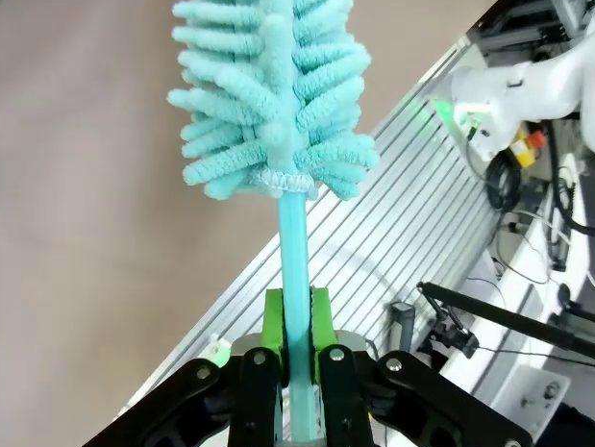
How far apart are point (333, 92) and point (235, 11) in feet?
0.139

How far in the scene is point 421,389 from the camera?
88mm

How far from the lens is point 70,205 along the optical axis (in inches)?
11.10

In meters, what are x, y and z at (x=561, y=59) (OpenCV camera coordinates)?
(0.470, -0.295, 0.443)

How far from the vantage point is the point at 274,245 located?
541 mm

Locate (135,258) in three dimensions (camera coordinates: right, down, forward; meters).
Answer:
(-0.160, 0.034, 0.319)

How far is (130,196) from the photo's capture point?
1.011 ft

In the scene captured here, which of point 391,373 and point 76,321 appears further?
point 76,321

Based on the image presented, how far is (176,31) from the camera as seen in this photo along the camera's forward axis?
0.106 m

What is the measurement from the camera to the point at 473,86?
1.988 feet

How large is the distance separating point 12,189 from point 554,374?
112.3cm

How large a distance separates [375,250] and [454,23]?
0.425 m

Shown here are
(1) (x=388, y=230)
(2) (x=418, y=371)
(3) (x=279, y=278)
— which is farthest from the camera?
(1) (x=388, y=230)

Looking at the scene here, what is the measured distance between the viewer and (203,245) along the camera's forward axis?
34.8 centimetres

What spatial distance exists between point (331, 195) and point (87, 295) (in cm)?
39.9

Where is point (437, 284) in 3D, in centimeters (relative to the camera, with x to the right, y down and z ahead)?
(31.5, 13.6, 73.4)

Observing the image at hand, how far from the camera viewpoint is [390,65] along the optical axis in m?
0.415

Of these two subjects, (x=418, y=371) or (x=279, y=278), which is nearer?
(x=418, y=371)

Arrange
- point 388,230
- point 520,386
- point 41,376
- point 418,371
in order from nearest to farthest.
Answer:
point 418,371 < point 41,376 < point 388,230 < point 520,386

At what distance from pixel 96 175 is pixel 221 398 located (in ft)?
0.893

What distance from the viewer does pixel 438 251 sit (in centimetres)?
71.9

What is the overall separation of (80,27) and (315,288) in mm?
327

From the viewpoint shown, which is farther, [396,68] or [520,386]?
[520,386]
